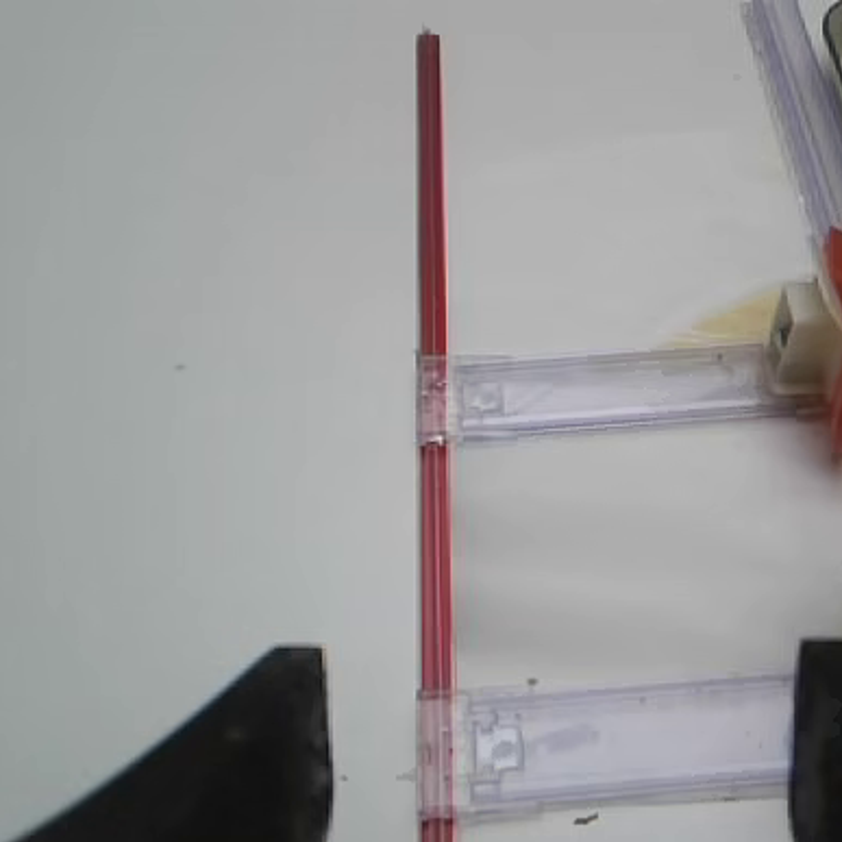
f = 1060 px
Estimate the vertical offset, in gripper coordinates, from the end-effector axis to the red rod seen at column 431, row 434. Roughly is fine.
down by 46 mm
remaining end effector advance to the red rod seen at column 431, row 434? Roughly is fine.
228 mm
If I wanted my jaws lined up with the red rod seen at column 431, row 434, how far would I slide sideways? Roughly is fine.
left by 39 mm
